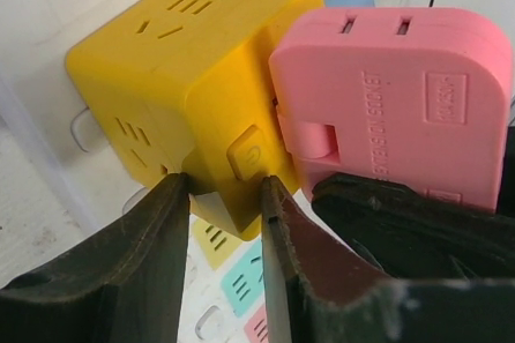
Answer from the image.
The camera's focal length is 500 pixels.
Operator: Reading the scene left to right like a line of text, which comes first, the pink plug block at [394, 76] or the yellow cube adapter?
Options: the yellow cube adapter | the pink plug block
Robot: the yellow cube adapter
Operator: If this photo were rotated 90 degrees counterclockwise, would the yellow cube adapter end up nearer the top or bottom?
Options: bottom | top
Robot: bottom
